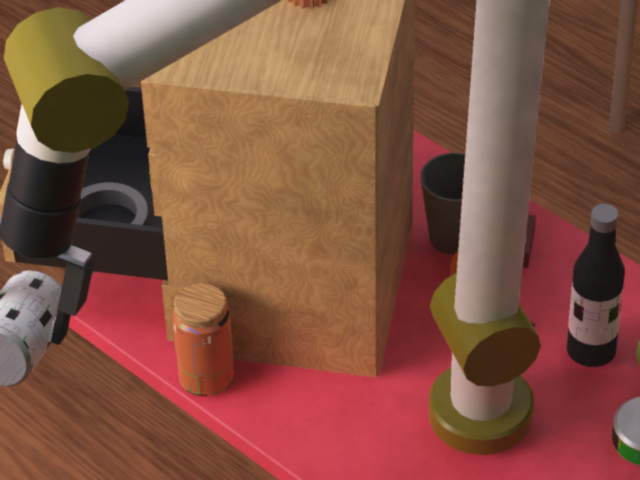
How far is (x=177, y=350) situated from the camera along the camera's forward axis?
8.642 ft

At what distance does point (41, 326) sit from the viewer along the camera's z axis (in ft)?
7.35

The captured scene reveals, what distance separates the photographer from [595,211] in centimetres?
254.9

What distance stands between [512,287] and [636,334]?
33.9 cm

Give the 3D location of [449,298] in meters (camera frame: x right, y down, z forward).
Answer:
(0.145, 0.066, 2.514)

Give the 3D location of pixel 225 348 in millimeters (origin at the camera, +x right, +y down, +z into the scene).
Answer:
(-111, 127, 2622)

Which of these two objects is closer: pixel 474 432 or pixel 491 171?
pixel 491 171

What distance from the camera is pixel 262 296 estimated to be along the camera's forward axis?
262.0 cm

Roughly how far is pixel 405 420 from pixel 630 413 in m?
0.26

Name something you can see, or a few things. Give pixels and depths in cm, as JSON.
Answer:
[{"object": "jar", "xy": [203, 340], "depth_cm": 259.2}, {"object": "can", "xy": [25, 323], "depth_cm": 222.5}]

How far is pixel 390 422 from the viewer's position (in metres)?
2.64

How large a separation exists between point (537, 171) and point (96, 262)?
1.33 metres

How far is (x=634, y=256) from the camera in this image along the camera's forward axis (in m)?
3.67

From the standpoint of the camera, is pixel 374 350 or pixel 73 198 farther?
pixel 374 350

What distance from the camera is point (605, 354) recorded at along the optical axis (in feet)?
8.79

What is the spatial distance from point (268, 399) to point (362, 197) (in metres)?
0.32

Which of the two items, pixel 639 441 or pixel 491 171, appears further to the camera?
pixel 639 441

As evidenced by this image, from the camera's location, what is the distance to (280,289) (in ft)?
8.55
